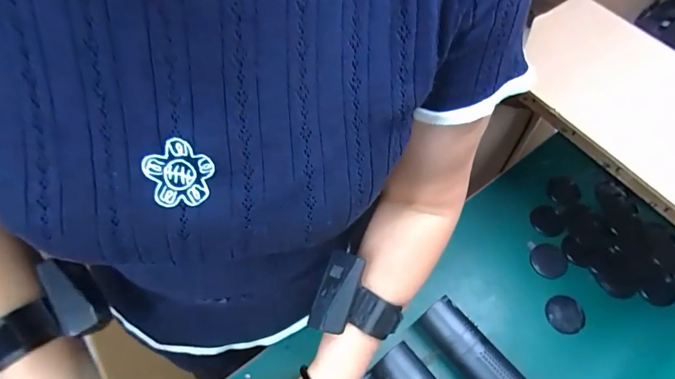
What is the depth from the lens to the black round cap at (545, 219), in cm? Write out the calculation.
Edges: (535, 207), (559, 235)
True size parallel to the image plane ≈ 5.6 cm
Apparent size = √((559 − 535)² + (235 − 207)²) = 37 px
Focal length ≈ 390 px
Depth = focal length × true size ÷ apparent size = 390 × 5.6 ÷ 37 = 59.0 cm
